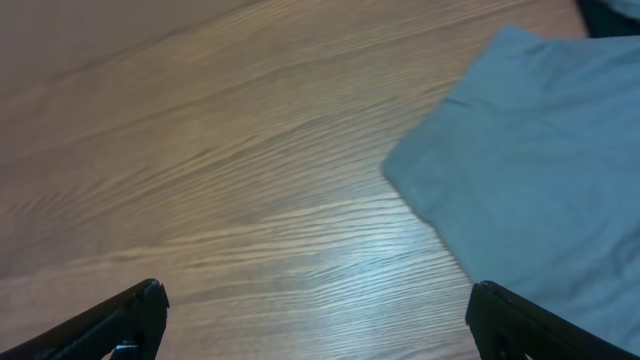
Query: Determine the distance from the surface at 402,264 to the surface at 470,289. Measure in centimetres. Digits only.
Result: 7
Query: Depth of the surface at 327,145 from the viewer in centimetres? Digits only.
Result: 41
Query: In this photo, does the surface at 50,166 lie less than 30 centimeters from the point the shot was taken from? True or false?
Result: False.
Query: The surface at 625,258 is how far from the surface at 327,145 in centimetres? Digits only.
Result: 31
Query: Are the camera and the surface at 584,219 separated by more than 40 centimeters? True or false?
Result: False.
